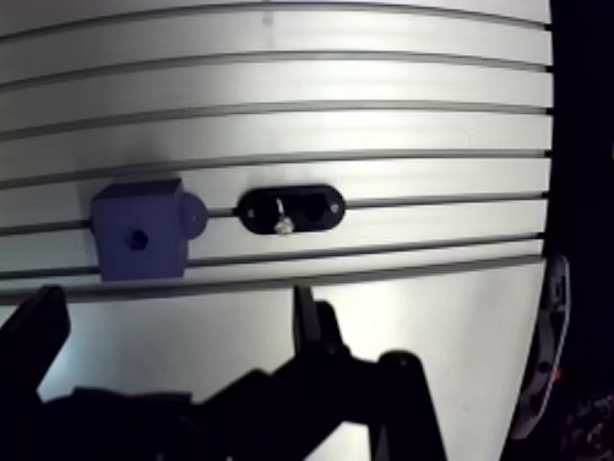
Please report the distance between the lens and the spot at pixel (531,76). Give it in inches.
18.6 in

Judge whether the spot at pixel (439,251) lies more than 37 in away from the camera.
No

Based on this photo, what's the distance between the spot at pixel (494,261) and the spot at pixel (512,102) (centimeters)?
18.4 cm

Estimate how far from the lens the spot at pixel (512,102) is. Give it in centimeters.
47.7 cm

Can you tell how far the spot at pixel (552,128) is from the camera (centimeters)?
49.8 cm

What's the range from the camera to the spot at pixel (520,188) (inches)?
19.9 in

